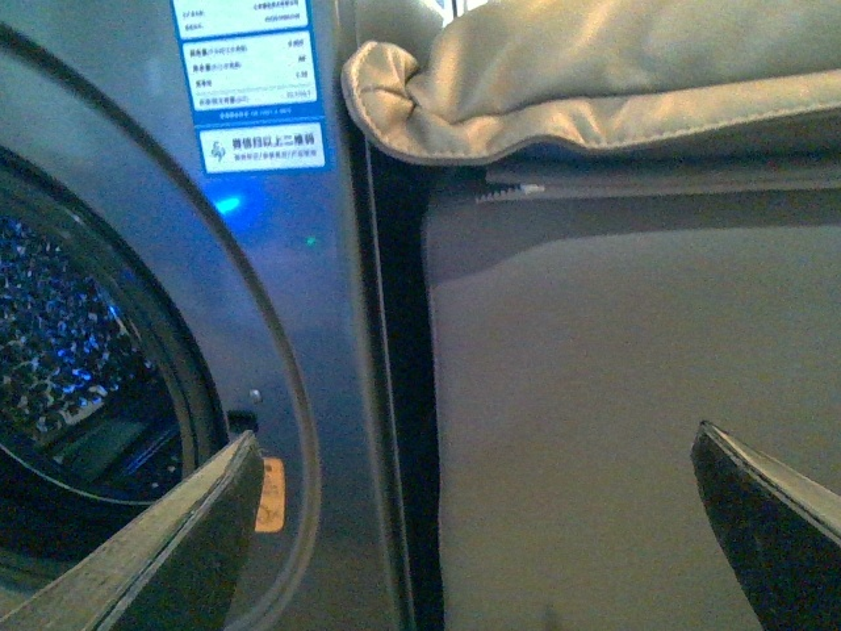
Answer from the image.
How wide is the white label at pixel (x=270, y=147) from the gripper's point of view?
about 0.8in
how far away is the white label at pixel (x=270, y=147) from the camera in this shot
about 9.9in
